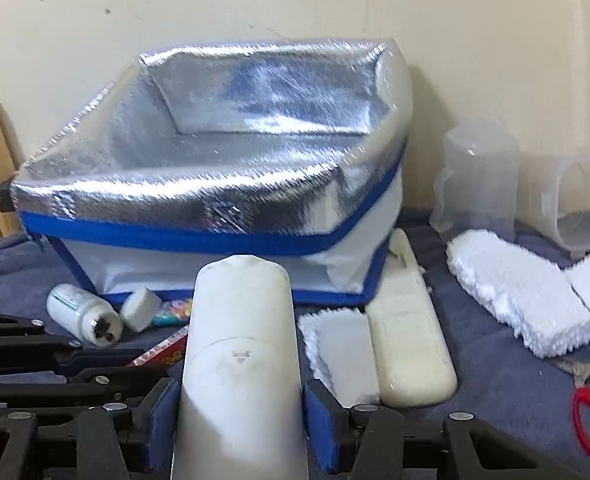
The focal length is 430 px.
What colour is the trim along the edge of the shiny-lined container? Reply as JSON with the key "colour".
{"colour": "blue"}
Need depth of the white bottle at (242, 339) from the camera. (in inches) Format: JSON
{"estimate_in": 5.1}
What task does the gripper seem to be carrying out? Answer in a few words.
Picking up or placing an object
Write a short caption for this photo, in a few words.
Gripper beside a silver-lined container
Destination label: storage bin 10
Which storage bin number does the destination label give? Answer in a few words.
Bin 10
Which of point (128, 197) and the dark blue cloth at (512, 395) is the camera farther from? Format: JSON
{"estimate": "point (128, 197)"}
